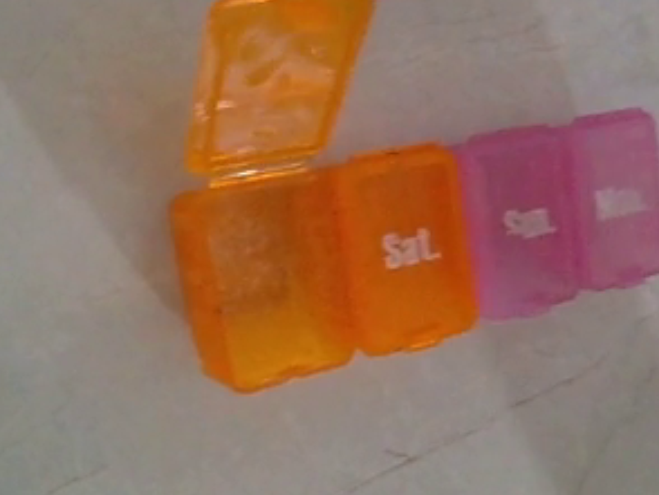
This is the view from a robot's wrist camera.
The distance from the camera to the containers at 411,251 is 17 centimetres.
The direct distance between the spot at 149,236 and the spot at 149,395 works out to 3 centimetres.
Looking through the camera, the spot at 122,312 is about 17 centimetres away.
